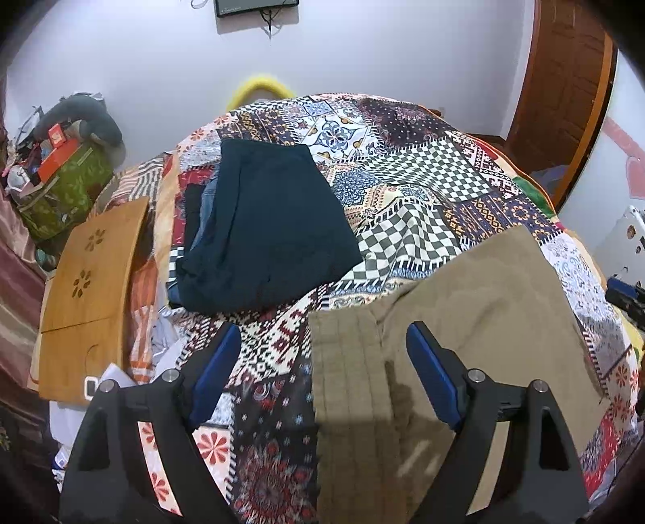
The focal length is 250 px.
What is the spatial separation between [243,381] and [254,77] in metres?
1.381

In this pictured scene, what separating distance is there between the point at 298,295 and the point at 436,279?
0.170 meters

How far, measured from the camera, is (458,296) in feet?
0.671

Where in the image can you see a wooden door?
[564,93]

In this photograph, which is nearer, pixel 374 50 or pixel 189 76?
pixel 189 76

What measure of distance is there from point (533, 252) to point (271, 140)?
0.580m

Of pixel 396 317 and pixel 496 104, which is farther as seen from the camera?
pixel 496 104

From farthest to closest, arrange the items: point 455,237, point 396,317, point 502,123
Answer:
1. point 502,123
2. point 455,237
3. point 396,317

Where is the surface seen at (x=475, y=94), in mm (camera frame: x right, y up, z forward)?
(1201, 1312, 1362)

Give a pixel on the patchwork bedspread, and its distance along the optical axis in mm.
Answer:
[403,181], 382 mm

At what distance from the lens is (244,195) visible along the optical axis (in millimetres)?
372

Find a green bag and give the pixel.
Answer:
[65, 194]

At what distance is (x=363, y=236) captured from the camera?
0.332m

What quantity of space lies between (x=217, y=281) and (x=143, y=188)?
0.576 meters

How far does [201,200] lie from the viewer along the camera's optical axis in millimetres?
391

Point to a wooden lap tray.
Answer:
(89, 282)

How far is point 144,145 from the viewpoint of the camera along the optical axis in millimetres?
1067

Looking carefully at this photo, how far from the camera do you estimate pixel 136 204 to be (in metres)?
0.504

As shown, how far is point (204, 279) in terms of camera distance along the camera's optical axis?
0.939ft

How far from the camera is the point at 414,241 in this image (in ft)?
0.905

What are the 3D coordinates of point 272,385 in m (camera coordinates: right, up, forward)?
(-0.051, -0.125, 0.220)
